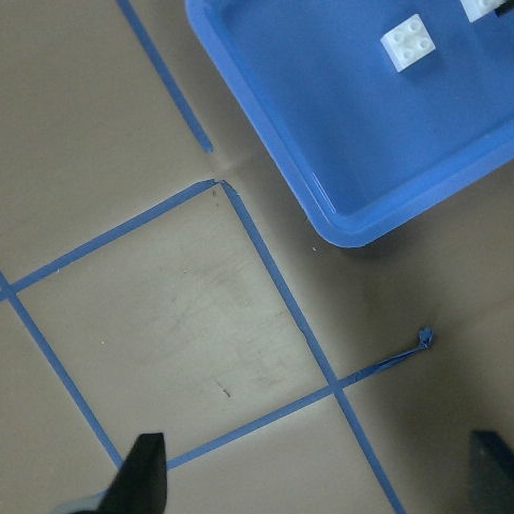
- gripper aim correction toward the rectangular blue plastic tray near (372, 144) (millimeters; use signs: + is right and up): [68, 129]
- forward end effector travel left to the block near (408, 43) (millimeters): 286
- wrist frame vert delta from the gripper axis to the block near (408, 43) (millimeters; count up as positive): 209
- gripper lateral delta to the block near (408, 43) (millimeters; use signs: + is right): 93
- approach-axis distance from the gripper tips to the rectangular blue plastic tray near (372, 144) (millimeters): 312
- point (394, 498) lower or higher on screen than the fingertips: lower
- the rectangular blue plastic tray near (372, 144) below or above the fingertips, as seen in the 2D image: above
